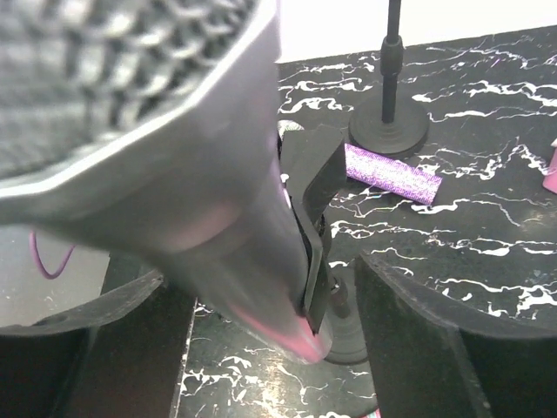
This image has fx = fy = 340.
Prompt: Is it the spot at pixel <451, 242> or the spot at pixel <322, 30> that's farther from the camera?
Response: the spot at pixel <322, 30>

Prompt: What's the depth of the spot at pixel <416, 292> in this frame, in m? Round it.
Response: 0.10 metres

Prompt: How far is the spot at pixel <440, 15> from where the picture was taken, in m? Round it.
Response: 0.54 metres

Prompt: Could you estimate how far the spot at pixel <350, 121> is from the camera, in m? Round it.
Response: 0.50 metres

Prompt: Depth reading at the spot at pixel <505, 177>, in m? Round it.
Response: 0.42 metres

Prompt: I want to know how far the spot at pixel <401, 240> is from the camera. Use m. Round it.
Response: 0.42 metres

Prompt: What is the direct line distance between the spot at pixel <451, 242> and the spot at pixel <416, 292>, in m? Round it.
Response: 0.35 metres

